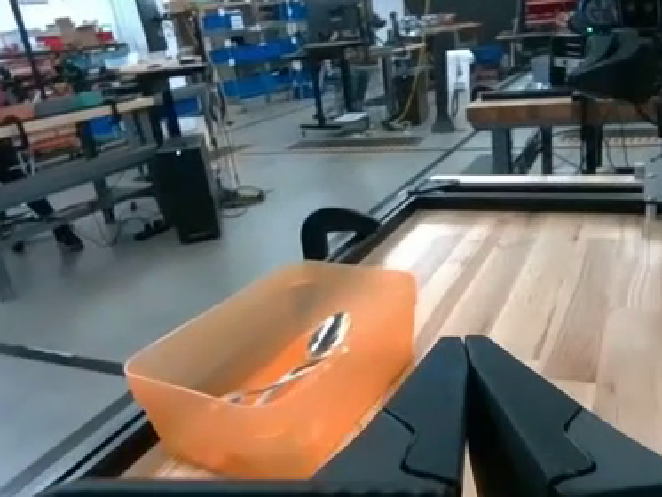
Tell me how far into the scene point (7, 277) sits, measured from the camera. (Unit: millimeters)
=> Roughly 3347 millimeters from the viewpoint.
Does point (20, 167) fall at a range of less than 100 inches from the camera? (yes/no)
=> no
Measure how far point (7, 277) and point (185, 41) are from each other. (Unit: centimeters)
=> My estimate is 269 centimeters.
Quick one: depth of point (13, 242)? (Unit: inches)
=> About 150 inches.
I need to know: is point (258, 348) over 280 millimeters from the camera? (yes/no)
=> yes
